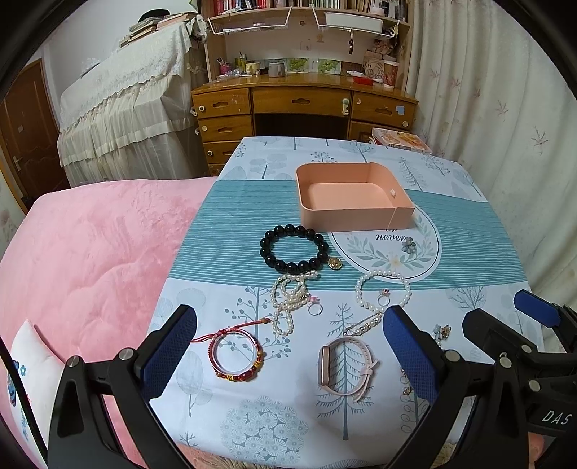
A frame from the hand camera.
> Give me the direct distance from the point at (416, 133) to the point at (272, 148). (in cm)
88.5cm
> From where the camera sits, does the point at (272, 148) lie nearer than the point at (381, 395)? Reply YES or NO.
NO
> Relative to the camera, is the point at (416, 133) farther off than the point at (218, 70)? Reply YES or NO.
NO
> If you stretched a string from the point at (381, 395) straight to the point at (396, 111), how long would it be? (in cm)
115.9cm
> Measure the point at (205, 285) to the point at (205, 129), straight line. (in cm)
112.6cm
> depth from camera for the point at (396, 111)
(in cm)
86.1cm
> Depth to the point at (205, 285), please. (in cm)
28.0cm
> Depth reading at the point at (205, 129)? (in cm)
108.1cm
